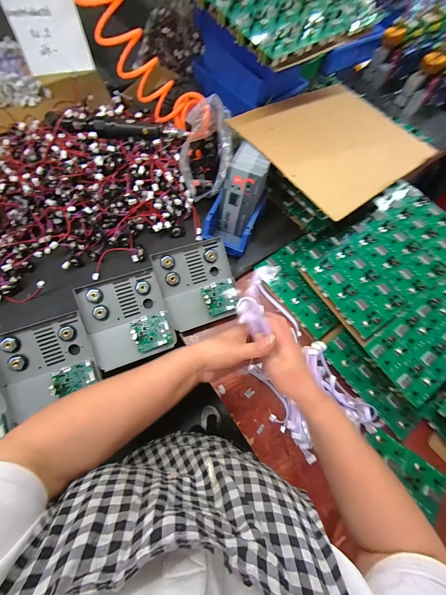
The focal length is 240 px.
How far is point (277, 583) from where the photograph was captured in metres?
0.155

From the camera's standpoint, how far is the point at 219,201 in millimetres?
532

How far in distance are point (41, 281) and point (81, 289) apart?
0.255 feet

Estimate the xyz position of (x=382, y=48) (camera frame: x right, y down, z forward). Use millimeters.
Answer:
(557, -868, 848)

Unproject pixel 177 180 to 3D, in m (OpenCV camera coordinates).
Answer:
(-0.107, -0.274, 0.573)

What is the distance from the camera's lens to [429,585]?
0.205m

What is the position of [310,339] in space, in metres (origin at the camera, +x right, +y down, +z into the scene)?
(0.189, 0.090, 0.524)

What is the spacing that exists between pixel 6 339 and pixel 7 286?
0.119 metres

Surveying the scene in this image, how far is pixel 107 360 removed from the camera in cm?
47.0

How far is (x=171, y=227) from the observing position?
1.870ft

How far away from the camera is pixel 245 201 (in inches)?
20.13

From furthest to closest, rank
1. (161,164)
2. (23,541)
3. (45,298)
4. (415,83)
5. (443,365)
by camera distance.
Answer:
(415,83)
(161,164)
(45,298)
(443,365)
(23,541)

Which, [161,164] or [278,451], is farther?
[161,164]

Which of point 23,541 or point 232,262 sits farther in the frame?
point 232,262

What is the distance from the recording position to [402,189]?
2.215ft

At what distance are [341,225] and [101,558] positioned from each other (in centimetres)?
67.8

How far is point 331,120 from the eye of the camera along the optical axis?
599 mm

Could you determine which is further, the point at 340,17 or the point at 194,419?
the point at 194,419

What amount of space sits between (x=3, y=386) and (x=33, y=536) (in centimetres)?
36.2

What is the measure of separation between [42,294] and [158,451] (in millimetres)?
397

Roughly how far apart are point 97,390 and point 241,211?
433 mm

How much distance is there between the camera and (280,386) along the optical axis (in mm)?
289

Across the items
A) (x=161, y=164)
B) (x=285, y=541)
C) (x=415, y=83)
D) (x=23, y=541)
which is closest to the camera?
(x=23, y=541)
